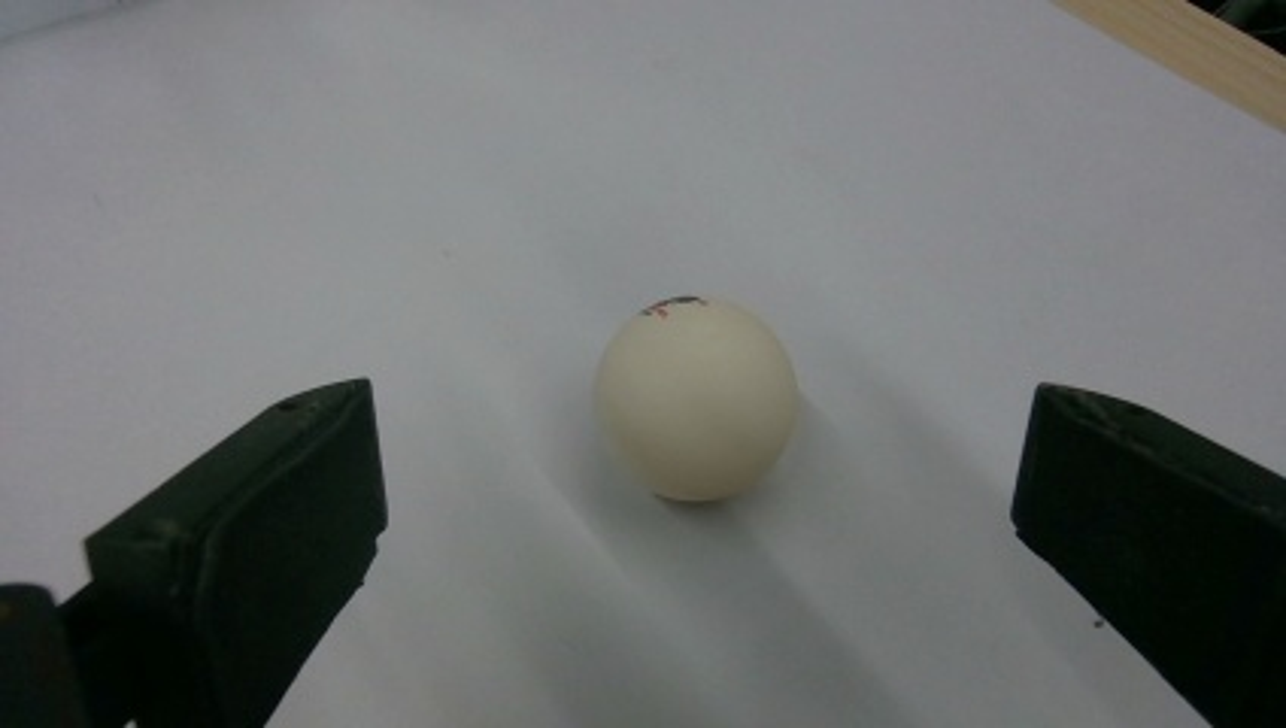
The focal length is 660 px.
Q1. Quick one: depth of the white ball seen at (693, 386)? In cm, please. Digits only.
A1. 11.4

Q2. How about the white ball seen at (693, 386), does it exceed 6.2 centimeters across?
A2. no

